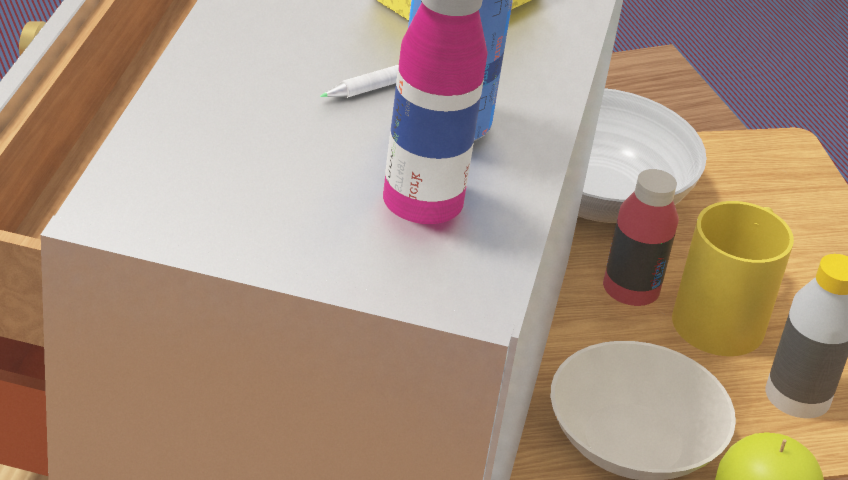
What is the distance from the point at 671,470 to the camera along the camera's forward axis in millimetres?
1196

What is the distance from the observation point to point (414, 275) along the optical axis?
34.76 inches

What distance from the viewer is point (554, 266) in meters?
1.129

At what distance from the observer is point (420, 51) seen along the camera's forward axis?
2.812 ft

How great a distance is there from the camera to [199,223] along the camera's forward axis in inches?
35.27

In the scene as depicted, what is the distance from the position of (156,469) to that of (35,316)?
0.345 ft

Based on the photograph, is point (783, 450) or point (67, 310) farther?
point (783, 450)

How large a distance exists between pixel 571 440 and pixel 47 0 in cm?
234.5

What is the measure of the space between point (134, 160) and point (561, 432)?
45.7cm

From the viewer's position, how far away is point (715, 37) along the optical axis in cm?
350.2

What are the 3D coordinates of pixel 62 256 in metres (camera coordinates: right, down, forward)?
(-0.180, 0.008, 0.880)

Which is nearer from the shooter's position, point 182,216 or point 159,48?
point 182,216

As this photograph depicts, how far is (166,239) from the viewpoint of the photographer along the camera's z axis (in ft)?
2.898

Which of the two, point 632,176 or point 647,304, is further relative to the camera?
point 632,176

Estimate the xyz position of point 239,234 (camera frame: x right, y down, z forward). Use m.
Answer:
(-0.093, -0.003, 0.893)

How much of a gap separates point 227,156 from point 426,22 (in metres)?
0.151

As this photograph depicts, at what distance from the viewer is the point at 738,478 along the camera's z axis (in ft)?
3.877
